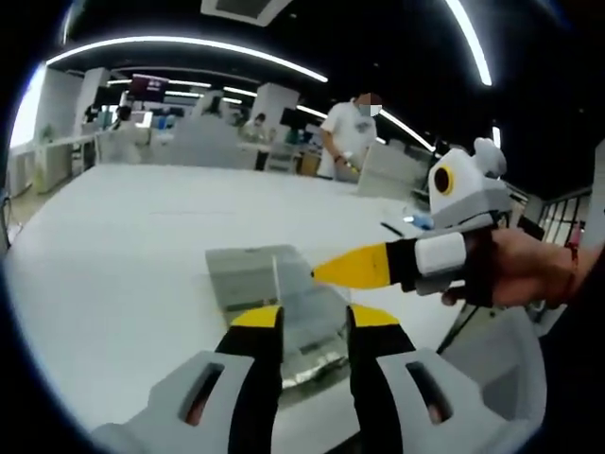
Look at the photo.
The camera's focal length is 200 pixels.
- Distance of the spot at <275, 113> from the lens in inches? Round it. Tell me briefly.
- Somewhere near 179 inches.
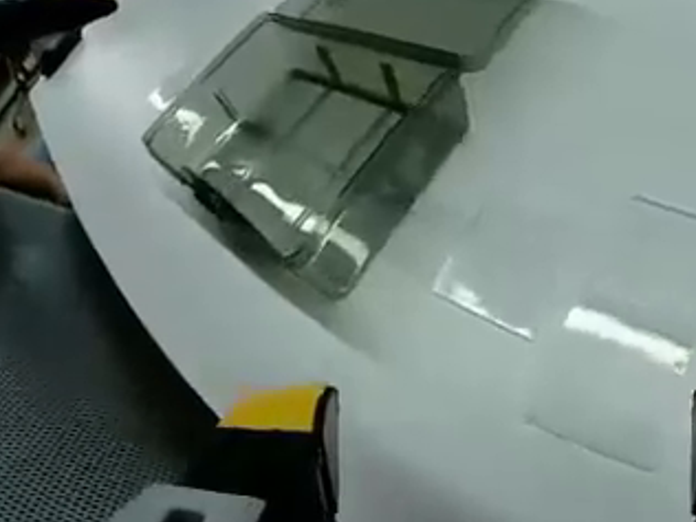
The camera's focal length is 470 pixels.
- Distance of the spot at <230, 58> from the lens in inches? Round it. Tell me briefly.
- Somewhere near 11 inches.
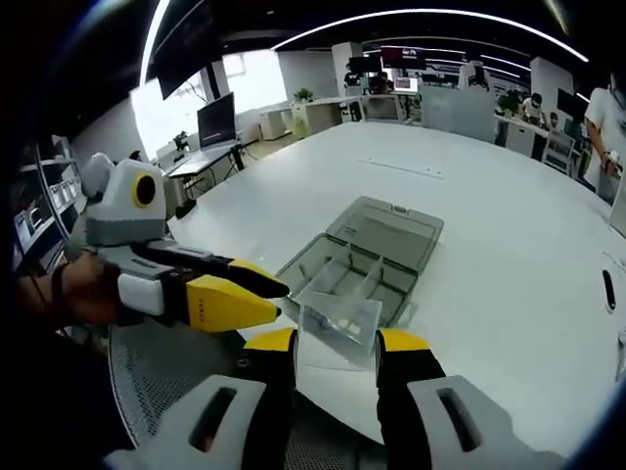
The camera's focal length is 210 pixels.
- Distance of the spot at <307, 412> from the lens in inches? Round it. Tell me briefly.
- Somewhere near 7 inches.
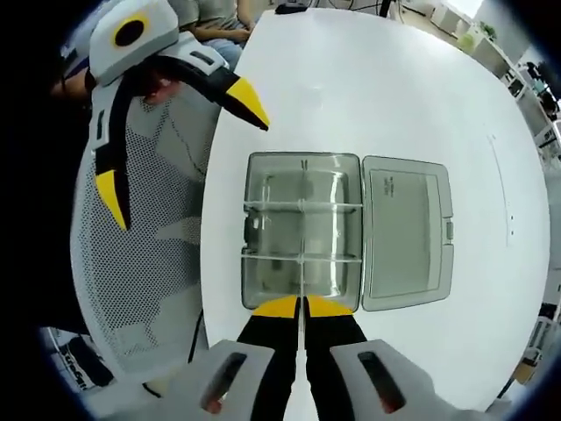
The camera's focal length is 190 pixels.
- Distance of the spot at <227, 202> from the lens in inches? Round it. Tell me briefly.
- Somewhere near 9 inches.
